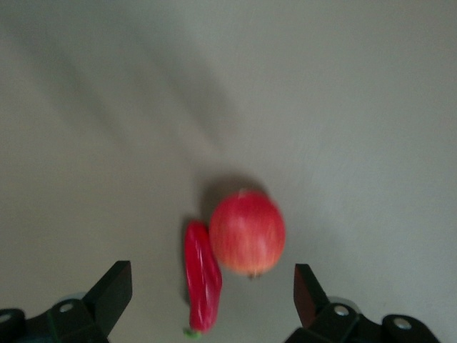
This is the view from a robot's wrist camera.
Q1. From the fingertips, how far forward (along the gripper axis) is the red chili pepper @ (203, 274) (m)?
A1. 0.132

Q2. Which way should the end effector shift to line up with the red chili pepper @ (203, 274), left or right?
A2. left

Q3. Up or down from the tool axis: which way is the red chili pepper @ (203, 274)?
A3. down

